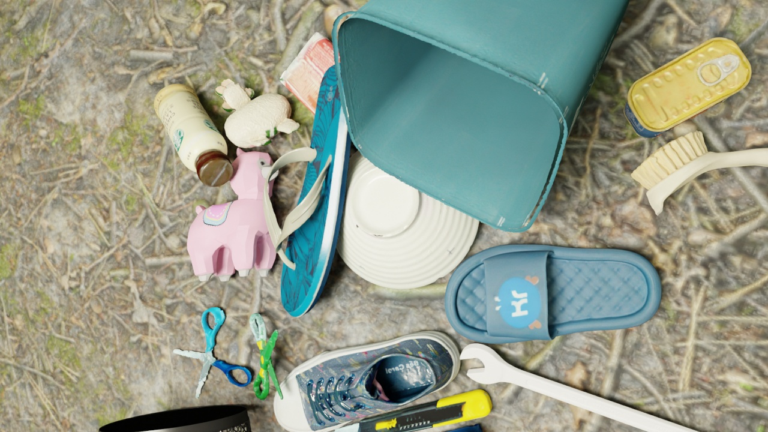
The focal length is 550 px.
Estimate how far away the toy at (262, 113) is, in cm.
66.8
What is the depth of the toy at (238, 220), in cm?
67.7
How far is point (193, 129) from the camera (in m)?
0.645
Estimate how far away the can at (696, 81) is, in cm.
51.9
